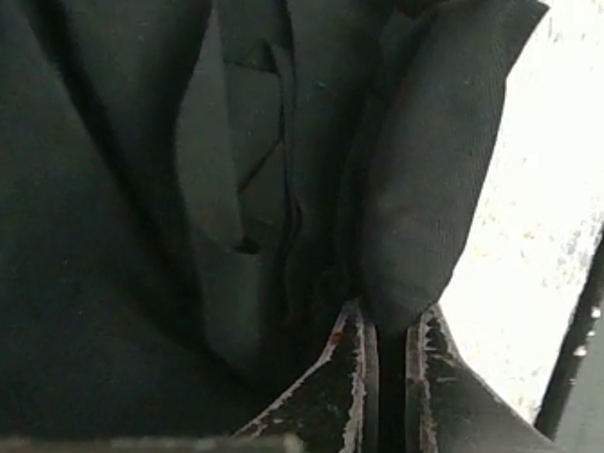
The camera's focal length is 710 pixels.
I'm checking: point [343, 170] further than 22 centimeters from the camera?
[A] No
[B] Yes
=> A
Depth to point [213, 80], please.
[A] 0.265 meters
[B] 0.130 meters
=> B
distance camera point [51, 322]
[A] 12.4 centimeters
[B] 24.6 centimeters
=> A
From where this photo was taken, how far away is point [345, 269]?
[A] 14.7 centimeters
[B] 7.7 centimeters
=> A
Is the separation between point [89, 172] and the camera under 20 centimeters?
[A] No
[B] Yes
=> B
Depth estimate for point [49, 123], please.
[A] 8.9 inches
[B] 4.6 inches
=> B
